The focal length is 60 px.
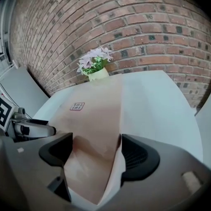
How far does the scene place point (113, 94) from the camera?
11.9cm

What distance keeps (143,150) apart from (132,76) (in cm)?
34.2

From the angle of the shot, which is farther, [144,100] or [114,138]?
[144,100]

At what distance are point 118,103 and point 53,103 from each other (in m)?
0.59

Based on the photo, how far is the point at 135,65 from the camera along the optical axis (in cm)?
32.0

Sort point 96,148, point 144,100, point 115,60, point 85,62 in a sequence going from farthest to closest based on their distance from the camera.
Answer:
point 115,60, point 85,62, point 144,100, point 96,148

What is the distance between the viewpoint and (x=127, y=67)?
34.5 cm

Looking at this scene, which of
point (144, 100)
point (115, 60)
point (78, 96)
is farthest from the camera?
point (115, 60)

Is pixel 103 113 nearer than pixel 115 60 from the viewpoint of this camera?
Yes

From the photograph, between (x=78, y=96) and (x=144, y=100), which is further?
(x=144, y=100)

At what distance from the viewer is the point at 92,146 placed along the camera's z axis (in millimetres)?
74

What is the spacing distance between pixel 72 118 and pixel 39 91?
123.9 cm

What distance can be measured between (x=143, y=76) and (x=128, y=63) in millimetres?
129

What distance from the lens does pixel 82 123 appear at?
100mm

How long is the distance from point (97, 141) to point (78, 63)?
515 mm

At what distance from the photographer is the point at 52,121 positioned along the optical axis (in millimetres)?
121

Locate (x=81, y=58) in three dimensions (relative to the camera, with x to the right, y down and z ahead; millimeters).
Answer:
(-113, -236, 249)

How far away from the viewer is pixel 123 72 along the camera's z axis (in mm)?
376

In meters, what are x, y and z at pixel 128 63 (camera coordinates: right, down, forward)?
(0.141, -0.246, 0.329)

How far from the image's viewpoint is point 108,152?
0.07 meters

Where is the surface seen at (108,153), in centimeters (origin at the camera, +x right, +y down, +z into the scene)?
(0.6, 5.8, 6.4)

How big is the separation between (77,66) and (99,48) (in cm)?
25.6

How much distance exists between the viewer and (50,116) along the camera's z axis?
314 millimetres
